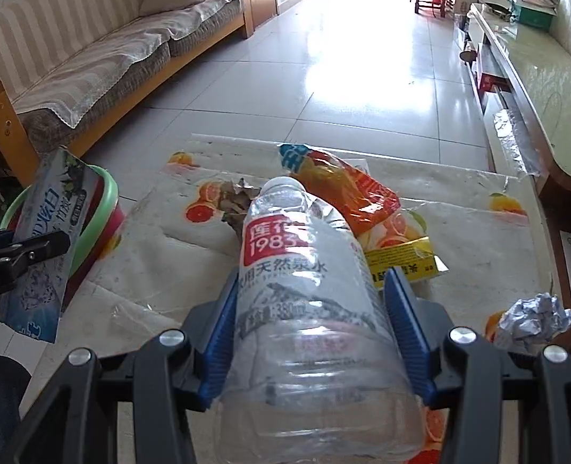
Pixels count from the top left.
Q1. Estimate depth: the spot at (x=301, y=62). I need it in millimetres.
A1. 1690

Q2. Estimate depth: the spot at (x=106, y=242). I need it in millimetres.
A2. 388

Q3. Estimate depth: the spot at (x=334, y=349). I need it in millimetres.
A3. 81

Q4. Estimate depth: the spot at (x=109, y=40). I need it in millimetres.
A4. 1348

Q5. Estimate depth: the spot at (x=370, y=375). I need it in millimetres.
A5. 77

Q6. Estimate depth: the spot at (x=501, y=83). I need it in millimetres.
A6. 898

